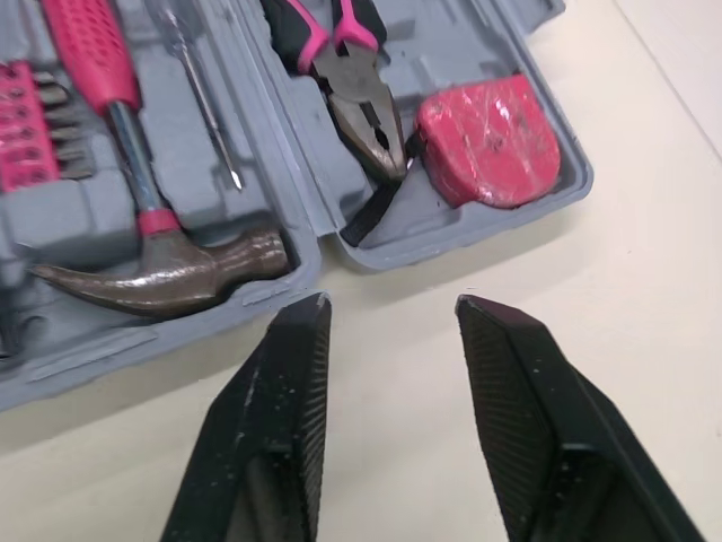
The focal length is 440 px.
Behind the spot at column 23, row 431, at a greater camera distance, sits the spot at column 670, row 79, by 0.141 m.
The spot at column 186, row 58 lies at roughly 0.164 m from the camera.
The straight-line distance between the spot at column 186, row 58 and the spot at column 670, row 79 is 0.281 m.
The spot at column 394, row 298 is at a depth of 0.173 m.
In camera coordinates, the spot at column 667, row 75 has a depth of 0.271 m.
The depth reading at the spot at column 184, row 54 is 0.165 m.
